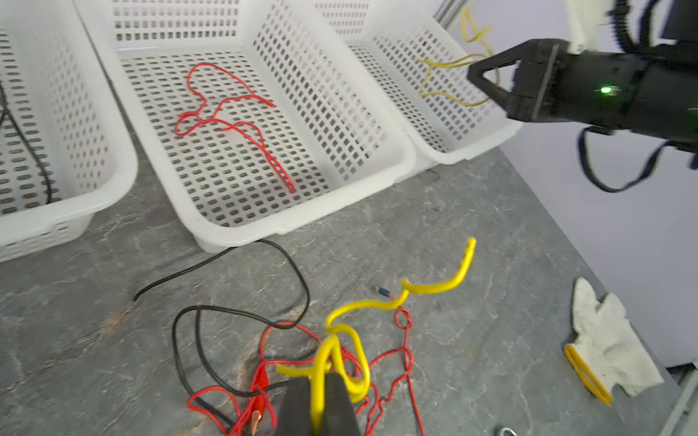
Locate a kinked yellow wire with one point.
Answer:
(348, 348)

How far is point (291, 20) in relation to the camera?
45.7 centimetres

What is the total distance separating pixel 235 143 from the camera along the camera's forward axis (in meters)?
0.415

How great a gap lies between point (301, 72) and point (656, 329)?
27.36 inches

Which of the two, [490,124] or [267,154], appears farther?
[490,124]

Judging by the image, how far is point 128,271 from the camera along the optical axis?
11.81 inches

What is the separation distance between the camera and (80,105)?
0.873ft

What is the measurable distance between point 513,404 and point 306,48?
46.3 centimetres

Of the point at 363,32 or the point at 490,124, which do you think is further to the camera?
the point at 363,32

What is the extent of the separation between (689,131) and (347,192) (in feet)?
0.793

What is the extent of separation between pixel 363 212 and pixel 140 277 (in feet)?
0.875

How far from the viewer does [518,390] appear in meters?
0.449

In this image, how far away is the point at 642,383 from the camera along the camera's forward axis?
1.746ft

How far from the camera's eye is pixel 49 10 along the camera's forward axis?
28.1 centimetres

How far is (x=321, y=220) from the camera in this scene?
43.0 cm

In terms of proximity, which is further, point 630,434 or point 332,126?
point 630,434

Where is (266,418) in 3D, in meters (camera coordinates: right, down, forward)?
(-0.071, 0.155, 0.304)

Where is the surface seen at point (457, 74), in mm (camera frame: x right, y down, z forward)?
(176, -224, 607)
